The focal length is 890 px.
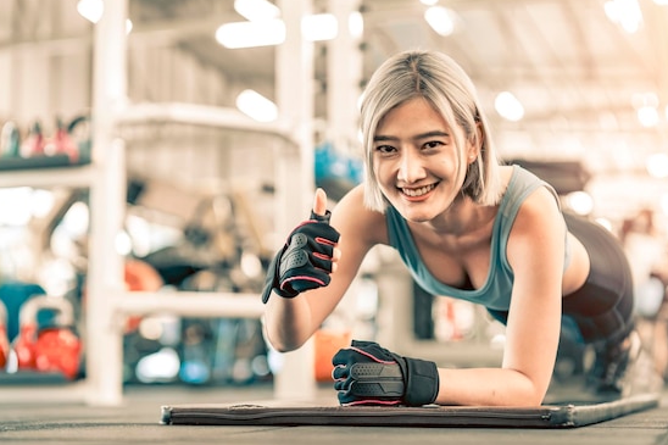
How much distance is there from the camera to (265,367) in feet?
18.5

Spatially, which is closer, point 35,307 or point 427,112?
point 427,112

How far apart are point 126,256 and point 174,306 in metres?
2.39

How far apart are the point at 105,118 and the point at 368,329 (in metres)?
2.54

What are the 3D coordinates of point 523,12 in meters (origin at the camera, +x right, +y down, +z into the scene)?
(2.13, -2.36, 9.99)

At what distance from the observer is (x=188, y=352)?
17.2ft

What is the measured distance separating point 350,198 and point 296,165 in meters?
1.27

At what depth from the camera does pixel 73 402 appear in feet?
8.93

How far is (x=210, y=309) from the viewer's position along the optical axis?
9.27 feet

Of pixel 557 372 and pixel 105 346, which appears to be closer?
pixel 105 346

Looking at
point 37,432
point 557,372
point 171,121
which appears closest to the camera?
point 37,432

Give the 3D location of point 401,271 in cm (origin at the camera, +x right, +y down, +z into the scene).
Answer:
(36, 26, 475)

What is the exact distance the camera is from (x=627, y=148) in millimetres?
14234

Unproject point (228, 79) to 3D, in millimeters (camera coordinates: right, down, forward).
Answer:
(-1584, -2143, 13392)

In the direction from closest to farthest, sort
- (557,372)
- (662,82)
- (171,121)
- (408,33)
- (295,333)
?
1. (295,333)
2. (171,121)
3. (662,82)
4. (557,372)
5. (408,33)

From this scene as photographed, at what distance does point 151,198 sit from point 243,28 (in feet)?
10.6

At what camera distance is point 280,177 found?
3.00 meters

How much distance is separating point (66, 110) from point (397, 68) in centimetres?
921

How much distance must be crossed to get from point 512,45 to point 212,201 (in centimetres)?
638

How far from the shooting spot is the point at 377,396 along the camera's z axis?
140cm

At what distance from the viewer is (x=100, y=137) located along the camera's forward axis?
112 inches

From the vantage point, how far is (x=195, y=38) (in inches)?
481

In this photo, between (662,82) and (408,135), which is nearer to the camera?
(408,135)
